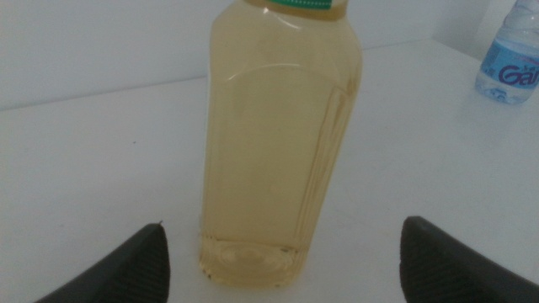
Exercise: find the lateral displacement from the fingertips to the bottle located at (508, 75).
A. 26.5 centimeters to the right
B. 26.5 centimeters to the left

A.

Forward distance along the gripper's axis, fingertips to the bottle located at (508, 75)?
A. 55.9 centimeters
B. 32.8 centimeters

B.

